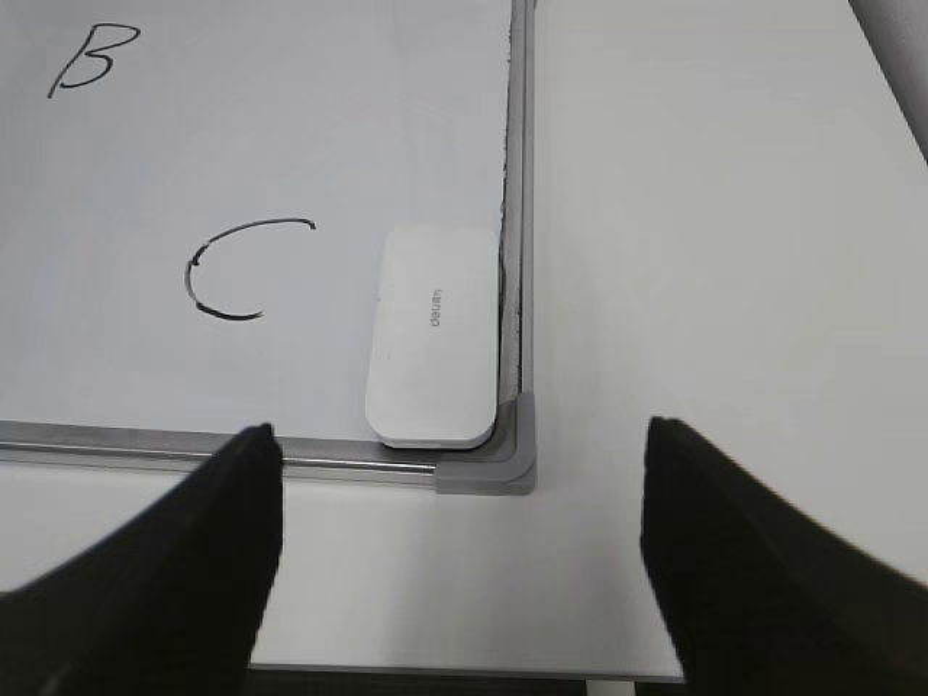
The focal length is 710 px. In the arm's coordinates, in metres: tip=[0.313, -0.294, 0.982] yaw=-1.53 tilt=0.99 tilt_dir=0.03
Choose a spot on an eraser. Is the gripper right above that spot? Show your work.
Eraser: at (431, 334)
Where the gripper would land: (446, 651)
Offset right in the picture ≈ -0.007 m
Offset up in the picture ≈ 0.142 m
Picture right, in the arm's axes = (cos(yaw), sin(yaw)) = (cos(-1.53), sin(-1.53)) = (0.041, -0.999)
Picture up, in the arm's axes = (-sin(yaw), cos(yaw)) = (0.999, 0.041)
Move = offset right × picture right + offset up × picture up = -0.007 × (0.041, -0.999) + 0.142 × (0.999, 0.041) = (0.142, 0.013) m
New position = tip + move = (0.313, -0.294) + (0.142, 0.013) = (0.455, -0.281) m
Length of the move = √(0.142² + 0.013²) = 0.143 m
Lined up (within 0.02 m)? 0.143 ≥ 0.02, so no
